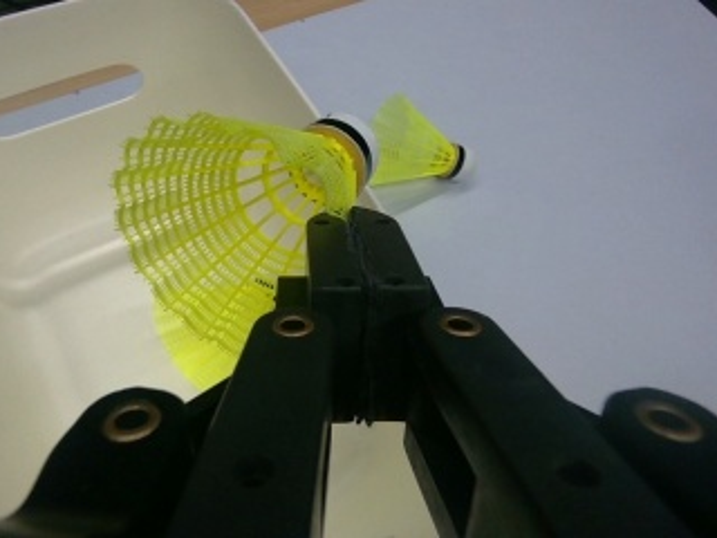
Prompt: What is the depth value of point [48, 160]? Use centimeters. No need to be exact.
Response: 26 centimeters.

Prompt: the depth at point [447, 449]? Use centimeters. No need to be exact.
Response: 8 centimeters.

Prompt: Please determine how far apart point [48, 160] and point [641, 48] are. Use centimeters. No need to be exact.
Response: 53 centimeters.

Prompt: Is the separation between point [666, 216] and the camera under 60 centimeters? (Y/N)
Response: Y.

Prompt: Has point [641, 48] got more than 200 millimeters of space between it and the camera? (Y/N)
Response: Y.

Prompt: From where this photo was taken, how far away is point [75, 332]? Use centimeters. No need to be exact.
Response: 28 centimeters.

